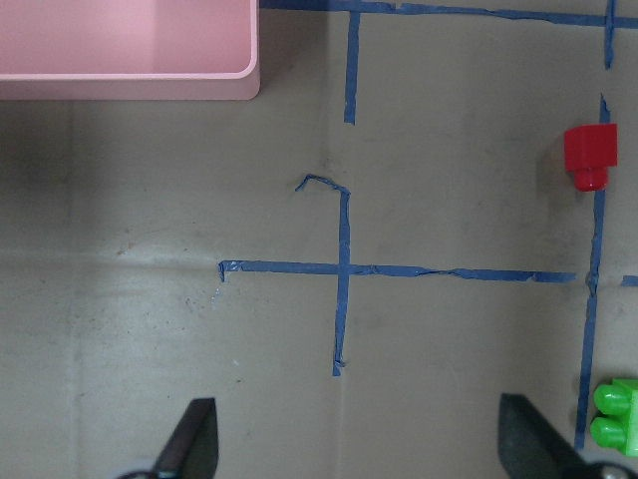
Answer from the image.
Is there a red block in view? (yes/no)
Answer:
Yes
